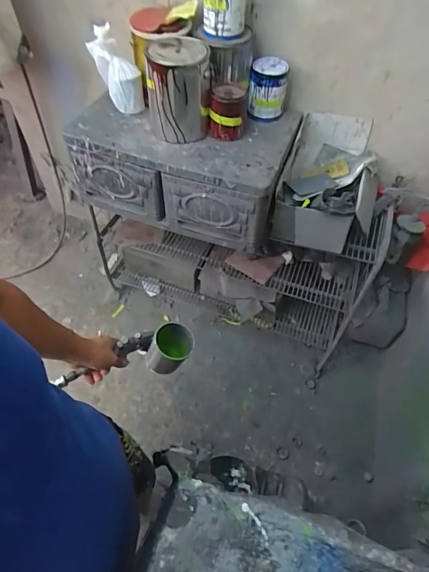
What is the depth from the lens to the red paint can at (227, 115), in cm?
106.3
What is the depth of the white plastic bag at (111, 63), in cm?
108.4
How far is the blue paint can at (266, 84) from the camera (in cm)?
112.2
